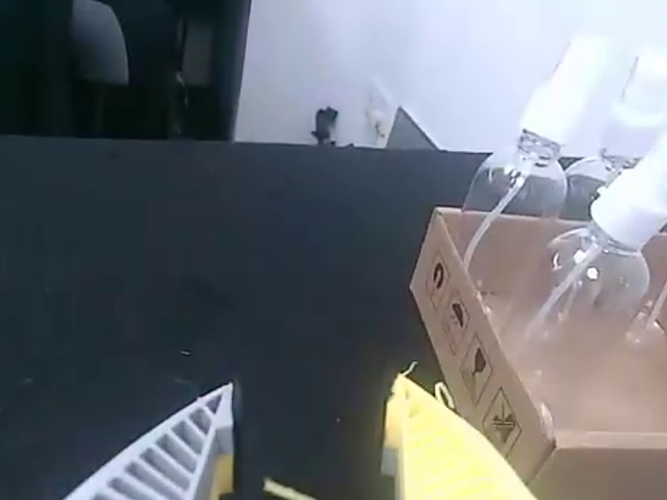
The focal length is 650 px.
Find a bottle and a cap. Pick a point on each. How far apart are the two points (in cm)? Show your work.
Bottle: pixel (640, 113), depth ≈ 26.2 cm
Cap: pixel (559, 100), depth ≈ 25.8 cm
Difference in the image plane ≈ 3.4 cm
Depth difference = 26.2 − 25.8 = 0.4 cm
Total distance = √(difference in the image plane² + depth difference²) = √(3.4² + 0.4²) = 3.4 cm
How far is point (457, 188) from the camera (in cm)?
49.8
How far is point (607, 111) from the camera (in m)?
0.270
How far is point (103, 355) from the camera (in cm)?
29.9
